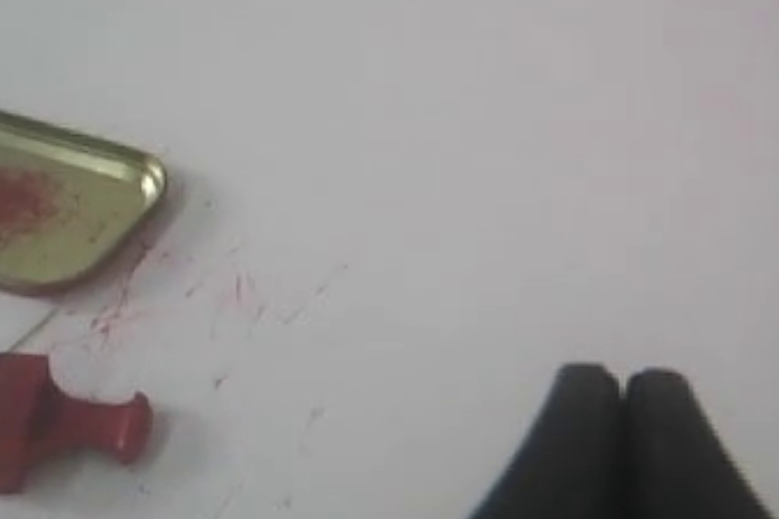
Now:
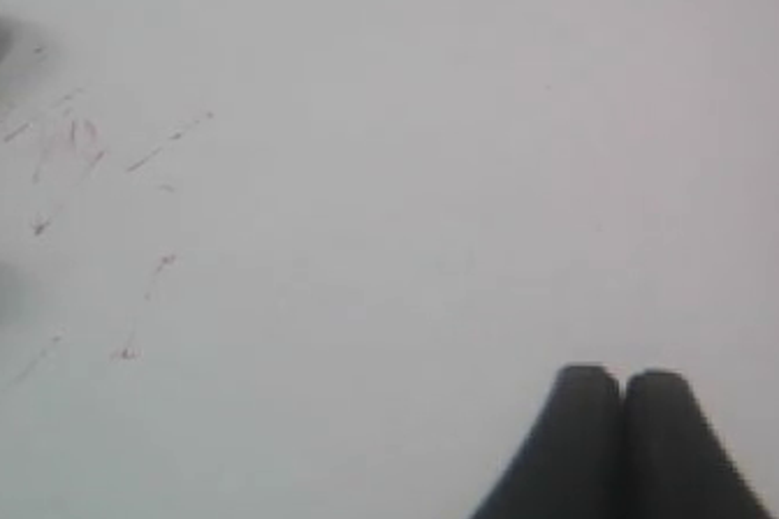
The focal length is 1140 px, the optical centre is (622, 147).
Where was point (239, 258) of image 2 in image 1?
[373, 409]
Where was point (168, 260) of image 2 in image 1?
[317, 411]
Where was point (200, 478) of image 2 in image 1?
out of view
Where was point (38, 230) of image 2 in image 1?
[217, 383]
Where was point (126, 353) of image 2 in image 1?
[289, 498]
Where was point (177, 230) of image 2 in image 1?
[324, 382]
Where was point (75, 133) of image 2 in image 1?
[240, 288]
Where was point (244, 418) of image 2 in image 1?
out of view
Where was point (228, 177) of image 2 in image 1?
[362, 330]
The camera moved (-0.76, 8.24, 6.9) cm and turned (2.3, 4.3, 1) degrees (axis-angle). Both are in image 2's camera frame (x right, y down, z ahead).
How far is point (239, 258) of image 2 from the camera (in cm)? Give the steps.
In image 1: (373, 409)
Lens distortion: small
With the camera's turn undone = (373, 409) rotated by (-2.3, -4.3, -1) degrees = (284, 469)
Disparity in y = 469 - 258 = 211 px
Pixels from centre = 469 - 147 = 322 px
Depth = (focal length * move down - pixels from centre * move ahead) / disparity = (1140 * 8.24 - 322 * 6.9) / 211 = (9393.6 - 2221.8) / 211 = 7171.8 / 211 = 34.0 cm
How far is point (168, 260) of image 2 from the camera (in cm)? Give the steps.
In image 1: (317, 411)
Lens distortion: small
With the camera's turn undone = (317, 411) rotated by (-2.3, -4.3, -1) degrees = (225, 473)
Disparity in y = 473 - 260 = 213 px
Pixels from centre = 473 - 147 = 326 px
Depth = (focal length * move down - pixels from centre * move ahead) / disparity = (1140 * 8.24 - 326 * 6.9) / 213 = (9393.6 - 2249.4) / 213 = 7144.2 / 213 = 33.5 cm
